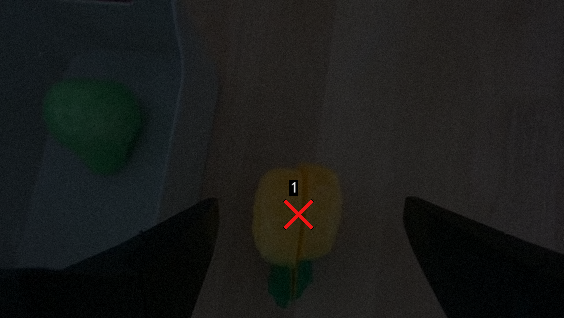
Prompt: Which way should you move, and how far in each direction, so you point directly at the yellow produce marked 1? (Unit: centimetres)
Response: left: 0.3; down: 1.8

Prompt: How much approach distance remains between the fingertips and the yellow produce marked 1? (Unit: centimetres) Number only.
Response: 2.4

